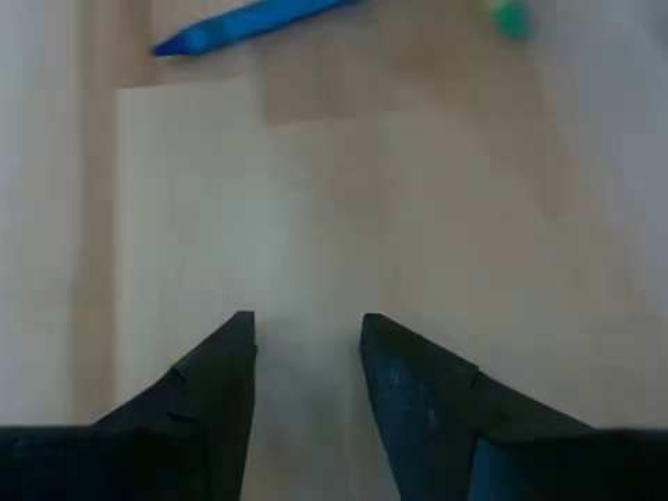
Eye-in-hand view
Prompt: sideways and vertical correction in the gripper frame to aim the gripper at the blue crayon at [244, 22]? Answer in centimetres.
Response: 1.9cm to the left, 7.5cm up

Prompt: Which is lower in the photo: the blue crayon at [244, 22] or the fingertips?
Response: the fingertips

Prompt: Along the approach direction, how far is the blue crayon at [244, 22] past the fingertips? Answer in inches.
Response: 2.3in

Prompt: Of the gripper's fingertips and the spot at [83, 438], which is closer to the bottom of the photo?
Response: the spot at [83, 438]

